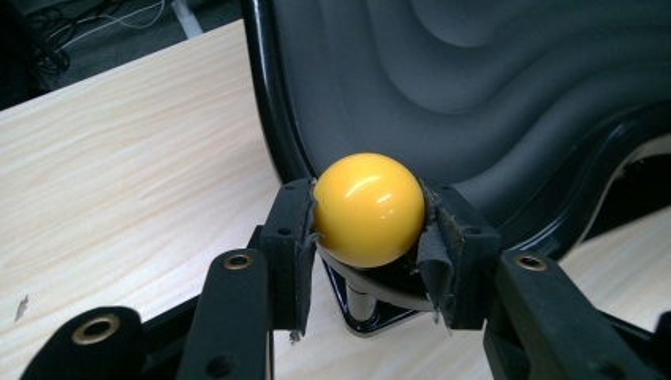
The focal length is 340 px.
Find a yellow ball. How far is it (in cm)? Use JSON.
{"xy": [369, 209], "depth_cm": 9.3}
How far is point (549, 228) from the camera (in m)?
0.142
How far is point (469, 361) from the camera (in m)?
0.192
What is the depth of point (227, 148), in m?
0.286
